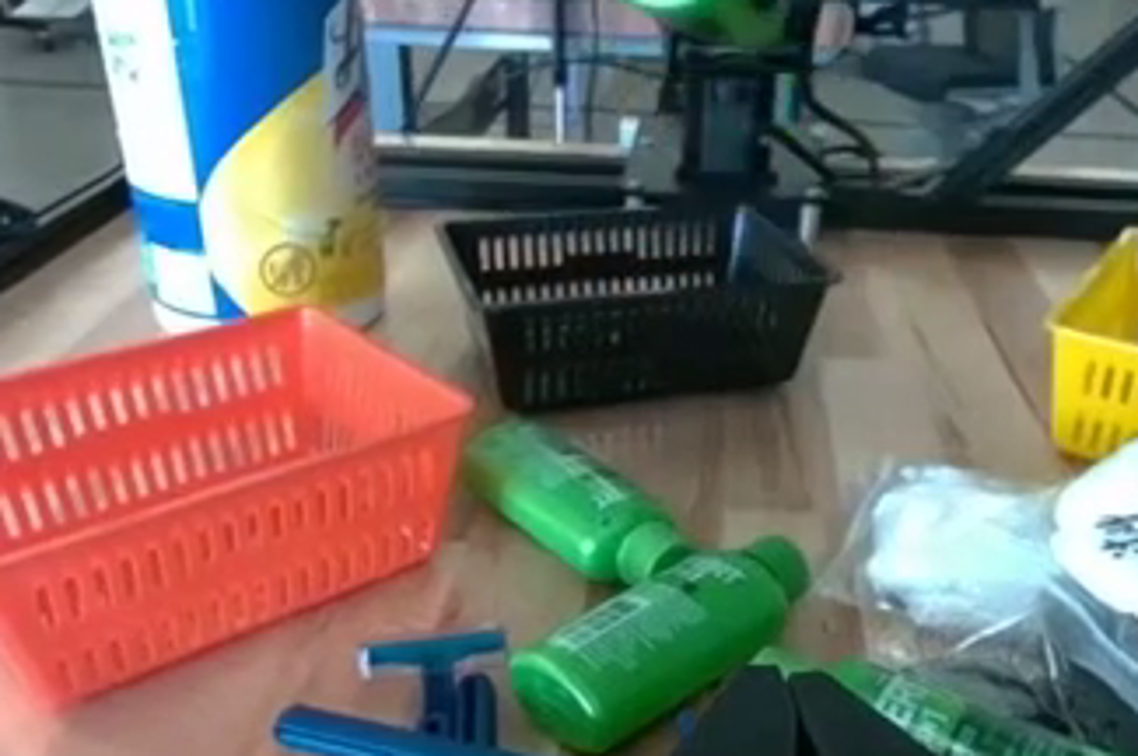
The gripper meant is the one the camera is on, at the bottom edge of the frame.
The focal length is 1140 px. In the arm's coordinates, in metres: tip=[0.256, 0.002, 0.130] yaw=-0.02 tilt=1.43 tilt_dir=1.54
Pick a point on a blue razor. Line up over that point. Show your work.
Blue razor: pixel (446, 747)
Spot straight below the gripper: below the image
Error right in the image ≈ -0.064 m
Error up in the image ≈ 0.139 m
Image right, in the arm's axes = (cos(yaw), sin(yaw)) = (cos(-0.02), sin(-0.02)) = (1.000, -0.020)
Image up, in the arm's axes = (-sin(yaw), cos(yaw)) = (0.020, 1.000)
Move = error right × image right + error up × image up = -0.064 × (1.000, -0.020) + 0.139 × (0.020, 1.000) = (-0.061, 0.140) m
New position = tip + move = (0.256, 0.002) + (-0.061, 0.140) = (0.195, 0.142) m
Length of the move = √((-0.061)² + 0.140²) = 0.153 m
Lined up before the move (within 0.02 m)? 0.153 ≥ 0.02, so no
